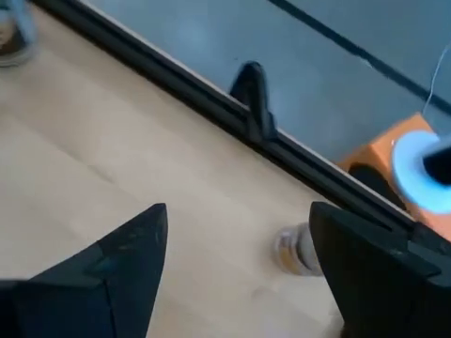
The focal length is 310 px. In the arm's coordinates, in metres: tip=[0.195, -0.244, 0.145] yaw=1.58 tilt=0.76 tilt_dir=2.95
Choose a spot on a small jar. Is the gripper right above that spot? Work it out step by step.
Small jar: at (297, 249)
Where the gripper would land: (185, 260)
Gap right in the picture ≈ 0.083 m
Gap up in the picture ≈ 0.007 m
Picture right, in the arm's axes = (cos(yaw), sin(yaw)) = (cos(1.58), sin(1.58)) = (-0.009, 1.000)
Picture up, in the arm's axes = (-sin(yaw), cos(yaw)) = (-1.000, -0.009)
Move = gap right · picture right + gap up · picture up = 0.083 · (-0.009, 1.000) + 0.007 · (-1.000, -0.009) = (-0.008, 0.083) m
Goal = tip + move = (0.195, -0.244) + (-0.008, 0.083) = (0.187, -0.161) m
Distance to move = √((-0.008)² + 0.083²) = 0.083 m
Lined up (within 0.02 m)? 0.083 ≥ 0.02, so no
